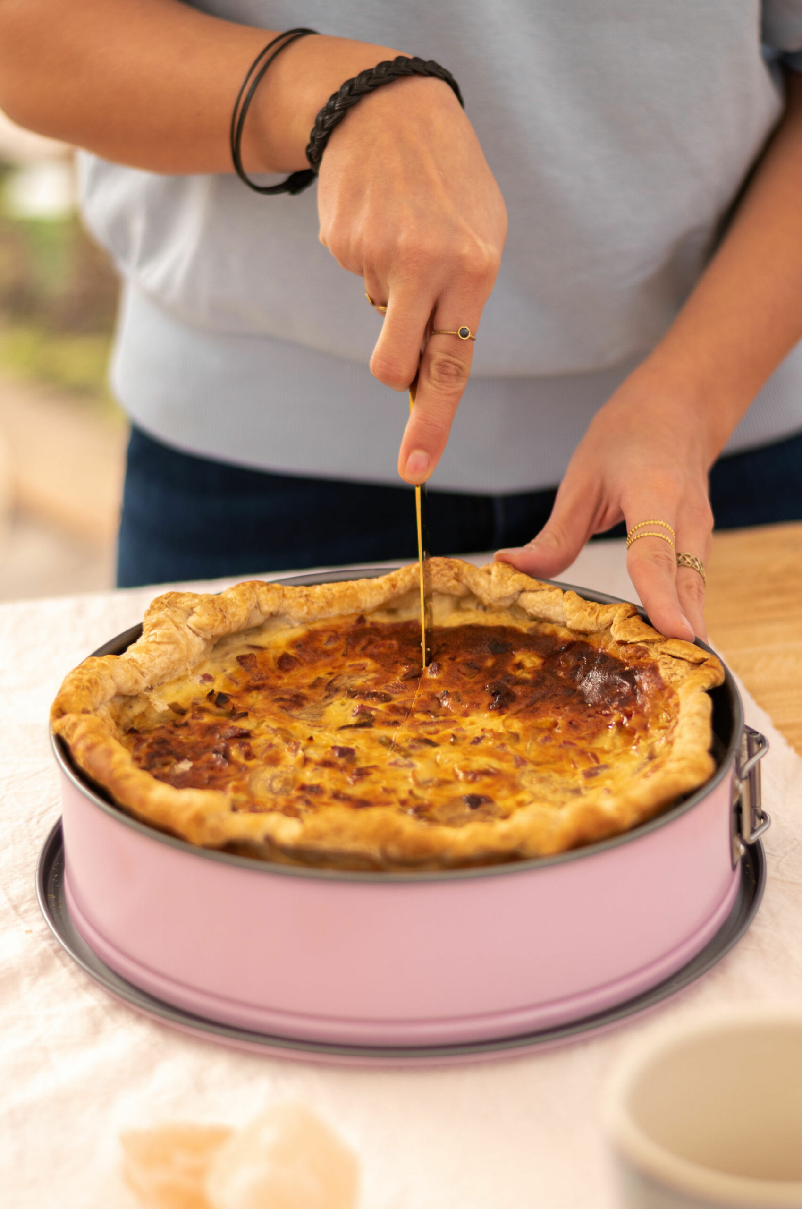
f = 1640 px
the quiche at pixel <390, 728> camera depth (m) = 0.605
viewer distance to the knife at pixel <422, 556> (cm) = 65.3
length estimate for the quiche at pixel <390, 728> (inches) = 9.5
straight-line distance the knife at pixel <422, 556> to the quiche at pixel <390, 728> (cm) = 8.1
